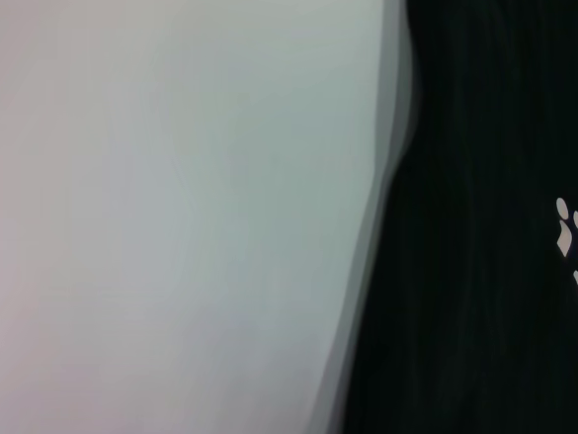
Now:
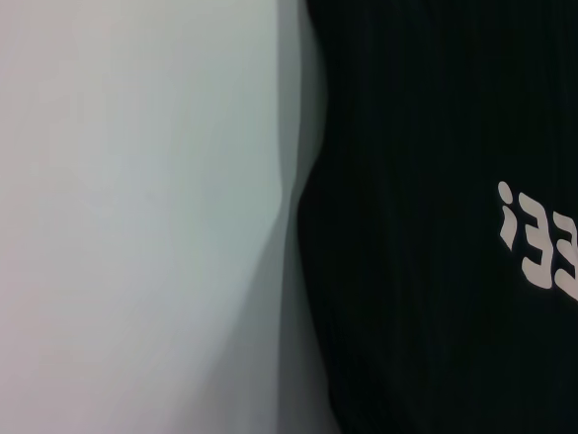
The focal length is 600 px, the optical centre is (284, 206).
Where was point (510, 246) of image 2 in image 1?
[564, 256]
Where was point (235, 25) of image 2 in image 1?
[347, 17]
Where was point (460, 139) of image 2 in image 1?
[528, 151]
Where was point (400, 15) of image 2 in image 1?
[487, 28]
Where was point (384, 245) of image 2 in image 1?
[467, 231]
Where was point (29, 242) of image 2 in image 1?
[180, 179]
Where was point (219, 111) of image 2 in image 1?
[330, 92]
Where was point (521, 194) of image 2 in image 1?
[575, 212]
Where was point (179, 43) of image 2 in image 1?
[303, 27]
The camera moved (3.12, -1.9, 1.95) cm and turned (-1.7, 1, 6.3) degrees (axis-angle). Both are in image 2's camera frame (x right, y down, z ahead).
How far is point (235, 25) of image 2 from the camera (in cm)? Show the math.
In image 1: (347, 17)
Lens distortion: small
Without the rotation = (347, 17) rotated by (1.7, -1, -6.3) degrees = (315, -8)
Shift in x = 315 - 235 = 80 px
Pixels from centre = 315 - 284 = 31 px
Depth = (focal length * move right - pixels from centre * move ahead) / shift = (600 * 3.12 - 31 * 1.95) / 80 = (1872 - 60.45) / 80 = 1811.55 / 80 = 22.6 cm
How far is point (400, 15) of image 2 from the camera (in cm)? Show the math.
In image 1: (487, 28)
Lens distortion: small
Without the rotation = (487, 28) rotated by (1.7, -1, -6.3) degrees = (456, -11)
Shift in x = 456 - 400 = 56 px
Pixels from centre = 456 - 284 = 172 px
Depth = (focal length * move right - pixels from centre * move ahead) / shift = (600 * 3.12 - 172 * 1.95) / 56 = (1872 - 335.4) / 56 = 1536.6 / 56 = 27.4 cm
